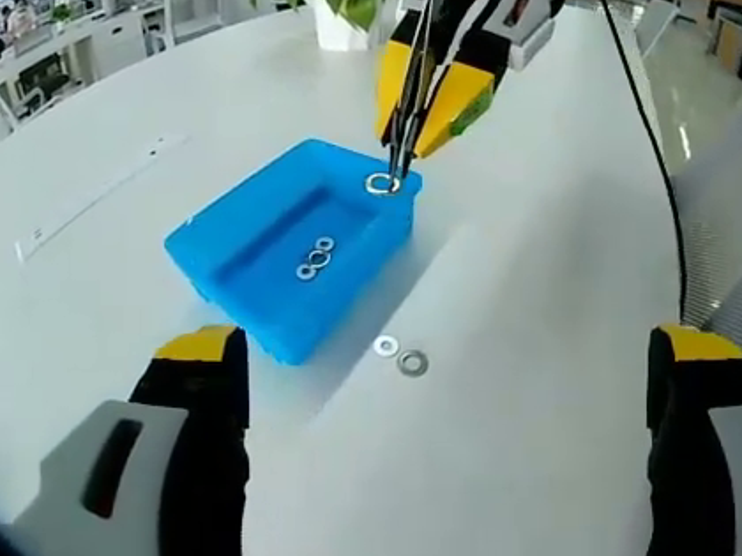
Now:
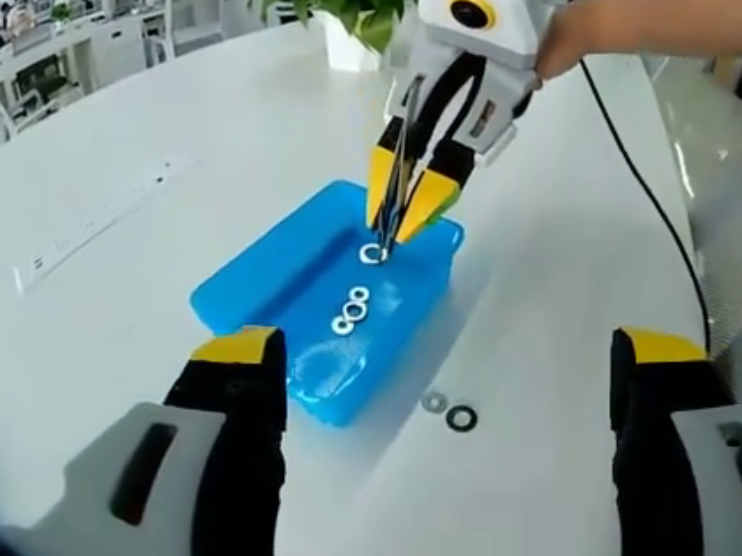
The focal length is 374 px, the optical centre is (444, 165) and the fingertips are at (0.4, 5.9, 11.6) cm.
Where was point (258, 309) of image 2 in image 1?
[231, 258]
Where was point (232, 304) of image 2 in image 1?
[206, 251]
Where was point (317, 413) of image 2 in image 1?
[272, 352]
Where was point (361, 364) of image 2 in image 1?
[318, 307]
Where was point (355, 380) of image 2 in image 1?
[312, 321]
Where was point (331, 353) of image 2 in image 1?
[292, 298]
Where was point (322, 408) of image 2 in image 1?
[278, 347]
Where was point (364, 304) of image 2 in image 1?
[328, 253]
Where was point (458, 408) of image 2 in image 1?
[410, 352]
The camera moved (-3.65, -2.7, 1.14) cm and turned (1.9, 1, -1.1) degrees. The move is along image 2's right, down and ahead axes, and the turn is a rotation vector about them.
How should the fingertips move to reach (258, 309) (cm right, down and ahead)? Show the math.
Match in image 1: (231, 258)
Lens distortion: too large to triangulate
Depth by eye ≈ 23.6 cm
Right of the camera ≈ -13.7 cm
Down from the camera ≈ 10.7 cm
From the fingertips = (right, down, depth) − fingertips = (-13.7, 10.7, 23.6) − (0.4, 5.9, 11.6) = (-14.1, 4.8, 12.0) cm
If I closed now, would that point be between the fingertips? no
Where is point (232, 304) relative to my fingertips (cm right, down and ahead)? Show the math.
Match in image 1: (206, 251)
Lens distortion: too large to triangulate
Depth by eye ≈ 21.5 cm
Right of the camera ≈ -14.7 cm
Down from the camera ≈ 9.7 cm
From the fingertips = (right, down, depth) − fingertips = (-14.7, 9.7, 21.5) − (0.4, 5.9, 11.6) = (-15.1, 3.8, 9.9) cm
If I closed now, would that point be between the fingertips? no
